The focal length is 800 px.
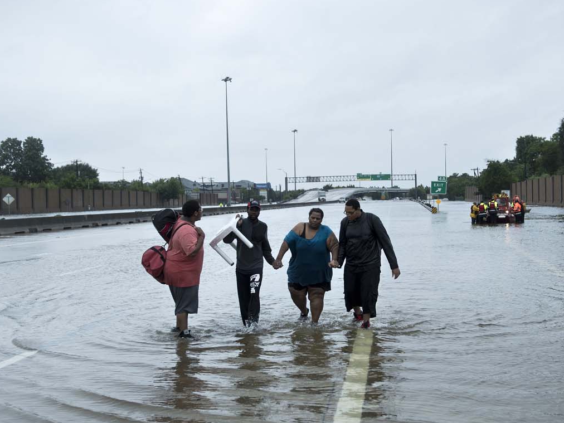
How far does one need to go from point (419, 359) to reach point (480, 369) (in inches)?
28.9

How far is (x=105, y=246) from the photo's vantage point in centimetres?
2705

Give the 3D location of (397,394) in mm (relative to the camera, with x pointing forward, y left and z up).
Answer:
(6295, -920, -1467)

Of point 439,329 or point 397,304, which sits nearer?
point 439,329

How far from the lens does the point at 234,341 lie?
894 centimetres

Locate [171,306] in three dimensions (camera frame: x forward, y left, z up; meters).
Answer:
(11.88, 1.64, -1.42)

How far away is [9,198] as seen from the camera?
217 feet

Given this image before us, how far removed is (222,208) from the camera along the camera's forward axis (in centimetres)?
7429

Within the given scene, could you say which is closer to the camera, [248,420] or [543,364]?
[248,420]

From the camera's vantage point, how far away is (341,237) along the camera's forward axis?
32.3 feet

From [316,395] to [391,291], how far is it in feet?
23.5

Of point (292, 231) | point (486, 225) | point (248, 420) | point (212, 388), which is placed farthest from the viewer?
point (486, 225)

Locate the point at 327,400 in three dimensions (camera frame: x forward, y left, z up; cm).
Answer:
(614, -35, -147)

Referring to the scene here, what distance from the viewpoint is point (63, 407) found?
6200 mm

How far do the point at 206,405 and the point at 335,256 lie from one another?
13.0 ft

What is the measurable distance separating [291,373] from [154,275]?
263 centimetres

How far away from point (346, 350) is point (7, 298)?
692 centimetres

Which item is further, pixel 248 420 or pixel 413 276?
pixel 413 276

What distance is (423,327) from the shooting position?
31.4 feet

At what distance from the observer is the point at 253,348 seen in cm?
845

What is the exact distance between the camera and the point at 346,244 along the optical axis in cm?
980

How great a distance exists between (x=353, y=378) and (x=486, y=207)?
114ft

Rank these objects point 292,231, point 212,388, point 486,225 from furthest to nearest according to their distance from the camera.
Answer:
point 486,225 > point 292,231 > point 212,388
